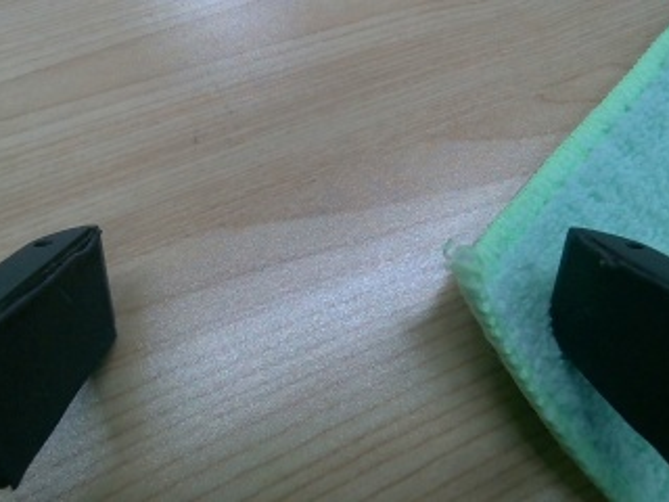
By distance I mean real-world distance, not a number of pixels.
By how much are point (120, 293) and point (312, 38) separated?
8.8 cm

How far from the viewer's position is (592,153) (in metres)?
0.107

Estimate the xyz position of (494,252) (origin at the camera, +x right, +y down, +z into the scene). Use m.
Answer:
(0.032, 0.000, 0.094)

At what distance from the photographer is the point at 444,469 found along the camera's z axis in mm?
88

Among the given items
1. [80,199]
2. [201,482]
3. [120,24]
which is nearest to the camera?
[201,482]

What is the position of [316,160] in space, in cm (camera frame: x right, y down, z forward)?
(-0.5, -2.3, 11.3)

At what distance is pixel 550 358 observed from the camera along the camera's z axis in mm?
87

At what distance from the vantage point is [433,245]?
0.107 m

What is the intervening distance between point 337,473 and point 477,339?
0.039 meters

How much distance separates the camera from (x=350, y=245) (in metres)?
0.105

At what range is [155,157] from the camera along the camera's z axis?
11.0 cm

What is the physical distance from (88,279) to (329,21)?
0.332ft

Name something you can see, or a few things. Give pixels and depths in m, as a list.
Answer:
- cloth (663,157): 0.108 m

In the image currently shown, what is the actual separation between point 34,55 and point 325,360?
0.377ft

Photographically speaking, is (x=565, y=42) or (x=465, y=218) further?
(x=565, y=42)

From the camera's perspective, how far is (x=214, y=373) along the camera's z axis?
9.1cm

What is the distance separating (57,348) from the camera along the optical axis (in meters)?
0.066

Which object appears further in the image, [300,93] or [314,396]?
[300,93]
